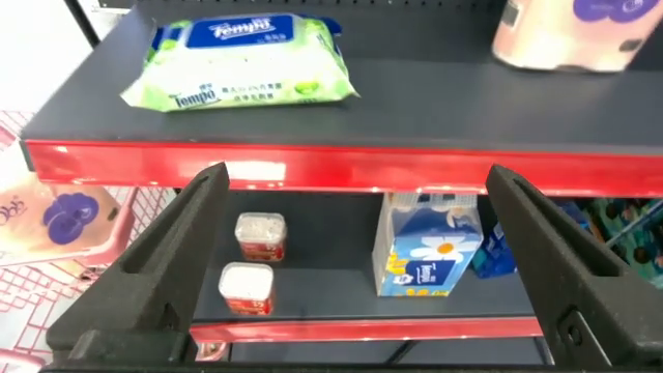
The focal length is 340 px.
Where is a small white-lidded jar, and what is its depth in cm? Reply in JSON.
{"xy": [247, 278], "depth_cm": 57.2}
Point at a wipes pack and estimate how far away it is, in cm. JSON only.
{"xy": [261, 58], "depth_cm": 29.3}
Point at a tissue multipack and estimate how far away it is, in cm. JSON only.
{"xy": [429, 237], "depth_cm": 50.2}
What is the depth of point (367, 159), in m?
0.296
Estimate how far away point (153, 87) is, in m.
0.290
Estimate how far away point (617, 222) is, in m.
0.701
